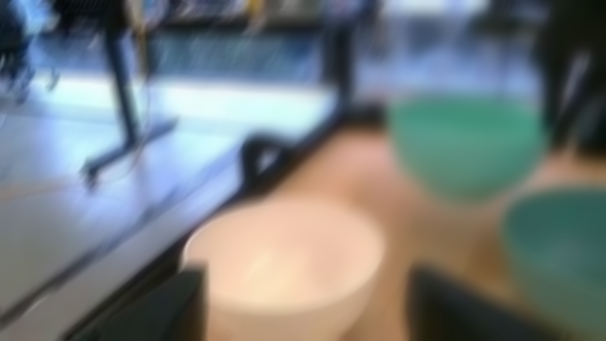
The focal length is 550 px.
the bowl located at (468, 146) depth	46 centimeters
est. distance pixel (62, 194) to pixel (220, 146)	90 centimeters
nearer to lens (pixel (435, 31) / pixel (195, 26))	Pixel (195, 26)
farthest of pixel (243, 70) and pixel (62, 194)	Pixel (243, 70)
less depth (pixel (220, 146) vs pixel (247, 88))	Pixel (220, 146)
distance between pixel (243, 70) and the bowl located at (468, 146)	349 centimeters
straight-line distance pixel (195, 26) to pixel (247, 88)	177 centimeters
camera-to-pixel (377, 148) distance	75 centimeters
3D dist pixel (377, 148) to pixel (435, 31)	267 centimeters
